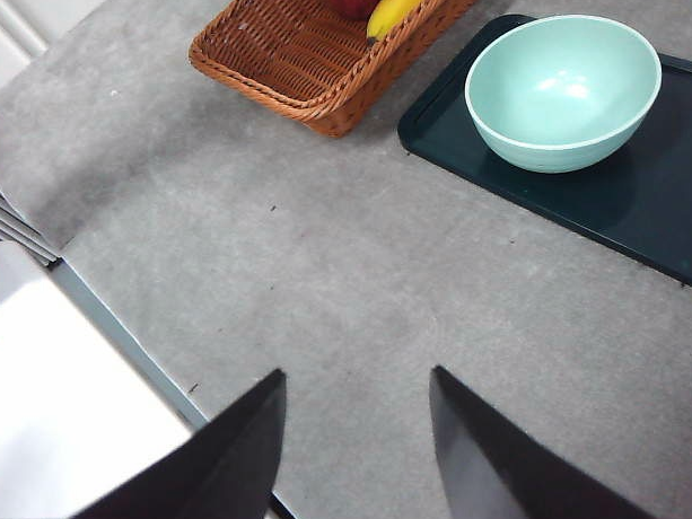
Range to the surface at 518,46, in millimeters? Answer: It's roughly 375 millimeters from the lens.
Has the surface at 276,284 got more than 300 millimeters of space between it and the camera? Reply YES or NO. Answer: YES
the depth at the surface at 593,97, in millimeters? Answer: That's 373 millimeters.
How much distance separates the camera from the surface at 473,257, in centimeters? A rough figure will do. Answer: Estimated at 35 centimeters.
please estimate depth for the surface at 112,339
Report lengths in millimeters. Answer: Roughly 420 millimeters from the viewpoint.
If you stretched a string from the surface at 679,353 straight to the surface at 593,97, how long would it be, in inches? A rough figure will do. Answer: Close to 8 inches.
